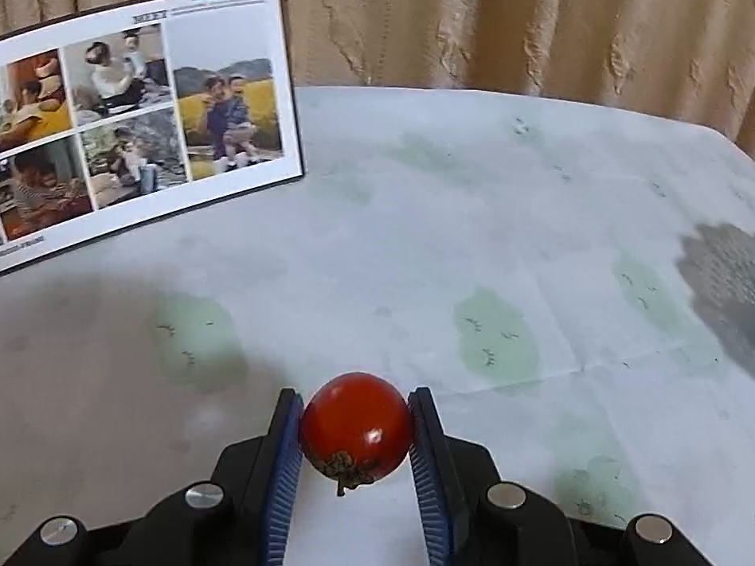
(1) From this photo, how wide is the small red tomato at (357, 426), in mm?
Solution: 28 millimeters
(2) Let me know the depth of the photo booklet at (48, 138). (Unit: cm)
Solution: 24.8 centimeters
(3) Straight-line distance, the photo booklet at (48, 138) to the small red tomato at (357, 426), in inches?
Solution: 10.3 inches
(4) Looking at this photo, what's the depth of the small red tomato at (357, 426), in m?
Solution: 0.110 meters
